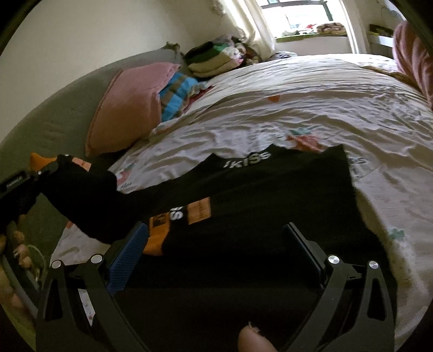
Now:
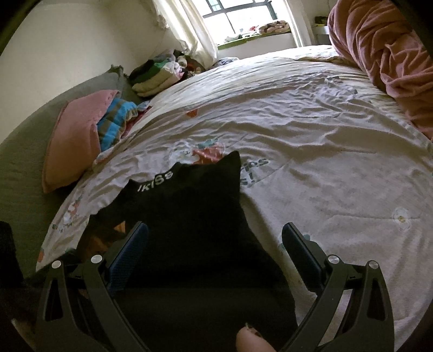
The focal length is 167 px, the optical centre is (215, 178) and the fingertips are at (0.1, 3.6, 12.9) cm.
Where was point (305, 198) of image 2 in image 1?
[397, 199]
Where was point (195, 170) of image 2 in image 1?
[299, 155]
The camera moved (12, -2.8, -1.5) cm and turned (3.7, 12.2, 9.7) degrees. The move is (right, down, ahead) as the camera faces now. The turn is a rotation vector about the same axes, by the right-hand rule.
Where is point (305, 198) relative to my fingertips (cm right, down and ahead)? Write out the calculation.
Match in image 1: (397, 199)
Lens distortion: too large to triangulate
Estimated depth ~ 19.2 cm
Right of the camera ~ 11.7 cm
Down from the camera ~ 2.6 cm
From the fingertips = (right, down, depth) - fingertips = (11.7, 2.6, 19.2) - (0.1, 3.6, 12.9) = (11.6, -1.0, 6.3) cm
Between the fingers? no
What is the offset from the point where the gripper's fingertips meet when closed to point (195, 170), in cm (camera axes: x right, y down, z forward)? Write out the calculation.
Match in image 1: (299, 155)
Lens distortion: too large to triangulate
Estimated depth ~ 31.8 cm
Right of the camera = (x - centre x) * depth / focal length = (195 - 215) * 31.8 / 167 = -3.8 cm
Down from the camera = (y - centre y) * depth / focal length = (170 - 178) * 31.8 / 167 = -1.5 cm
From the fingertips = (right, down, depth) - fingertips = (-3.8, -1.5, 31.8) - (0.1, 3.6, 12.9) = (-3.9, -5.1, 18.9) cm
Between the fingers? no
